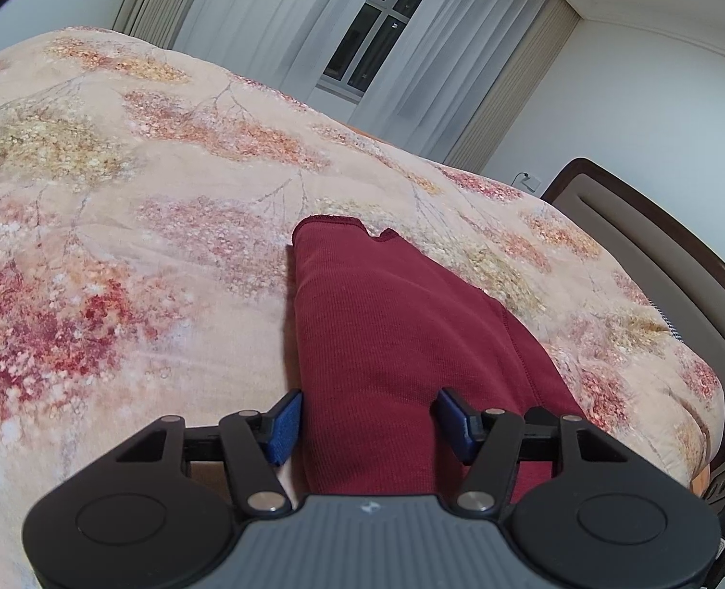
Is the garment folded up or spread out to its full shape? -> Folded up
Please verify whether the lens is less than 10 centimeters from the floral bedspread at (127, 266). (Y/N) -> N
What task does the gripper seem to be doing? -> It seems to be folding or handling a piece of clothing on a bed.
Guess how far the spot at (622, 311) is from the lens. -> 69.4 centimeters
What's the length of the vector from the floral bedspread at (127, 266) to the brown padded headboard at (656, 266)? -> 179.9 centimeters
which is nearer, the brown padded headboard at (656, 266) or the dark red knit garment at (387, 334) -> The dark red knit garment
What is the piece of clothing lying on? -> A bed with a floral cover
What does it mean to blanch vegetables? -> Boil them briefly, then cool them in ice water
